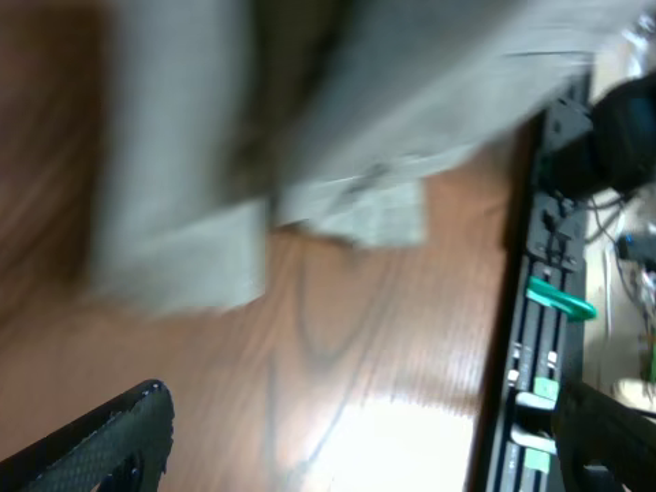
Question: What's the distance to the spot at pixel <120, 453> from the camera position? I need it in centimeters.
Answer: 8.2 centimeters

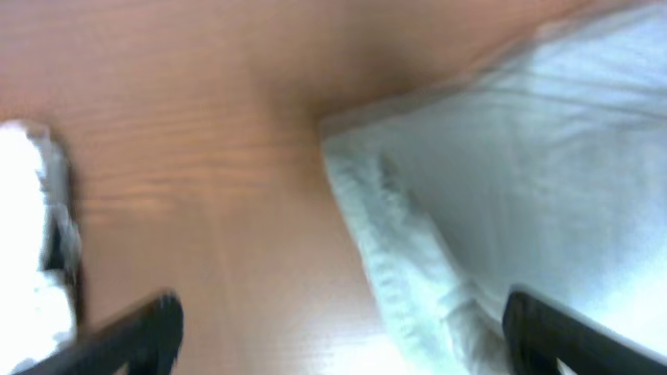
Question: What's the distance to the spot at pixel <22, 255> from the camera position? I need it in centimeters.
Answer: 24.5 centimeters

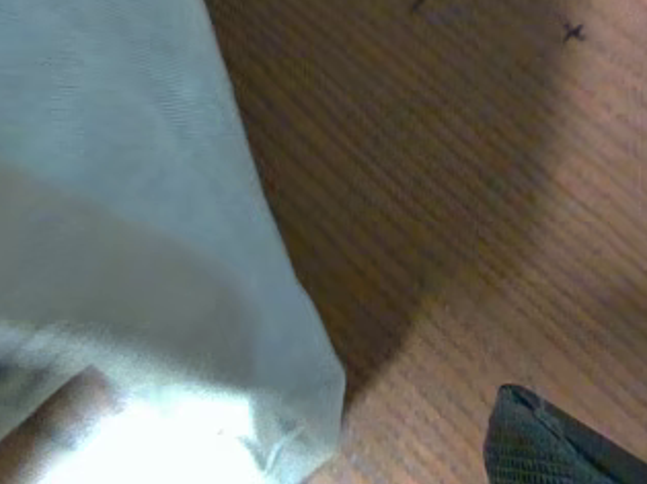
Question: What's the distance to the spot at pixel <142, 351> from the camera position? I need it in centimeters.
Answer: 16.7 centimeters

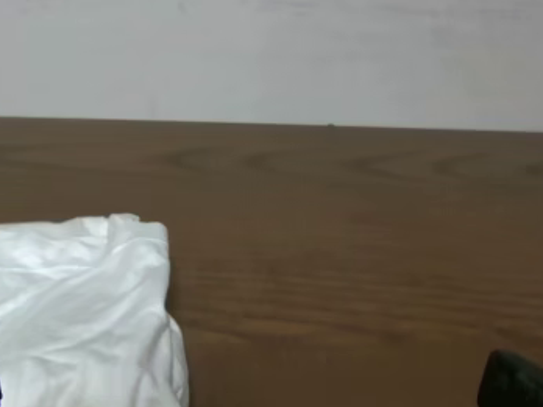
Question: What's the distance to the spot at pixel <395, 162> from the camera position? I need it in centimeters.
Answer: 56.5 centimeters

